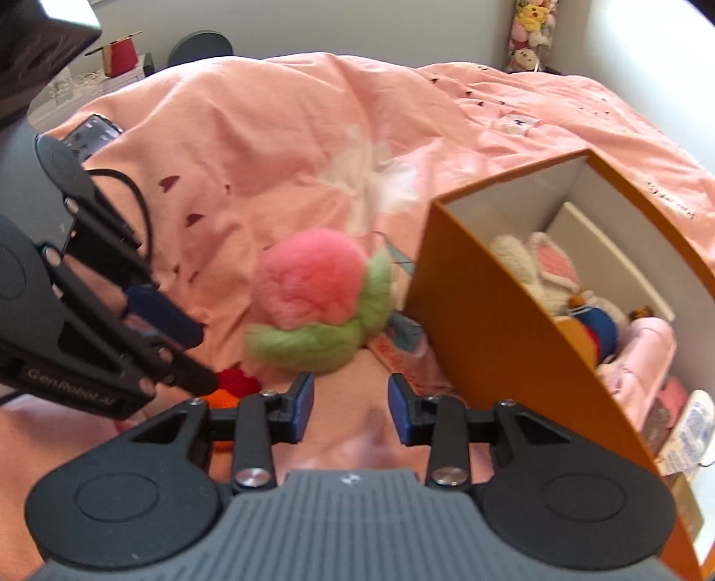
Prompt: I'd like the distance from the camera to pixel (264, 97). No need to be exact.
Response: Roughly 10 inches

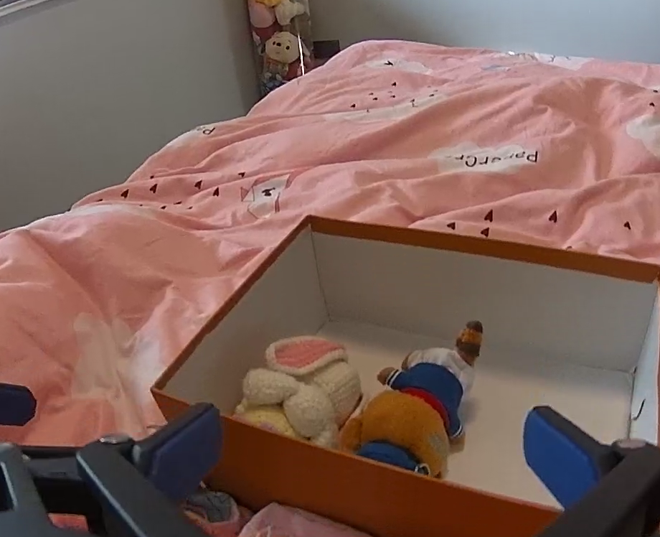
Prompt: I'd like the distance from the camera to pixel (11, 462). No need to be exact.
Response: Roughly 3 inches

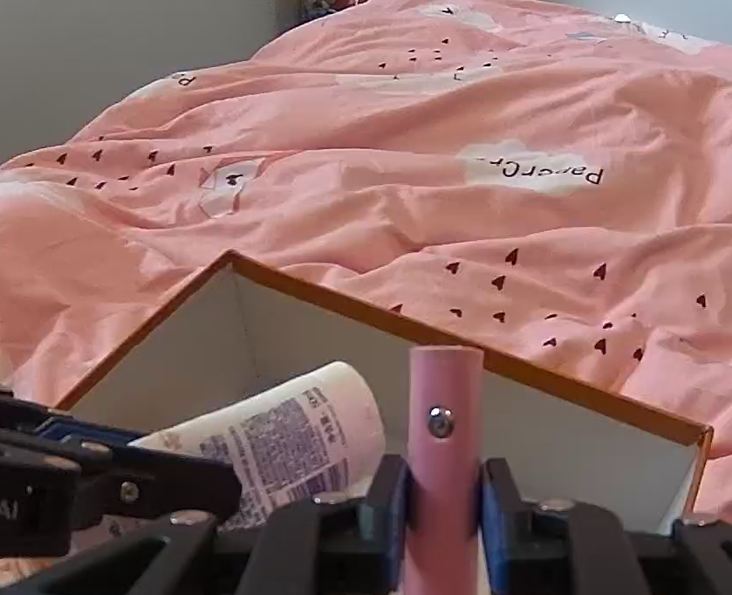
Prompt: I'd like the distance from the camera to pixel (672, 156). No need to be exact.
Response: Roughly 25 inches

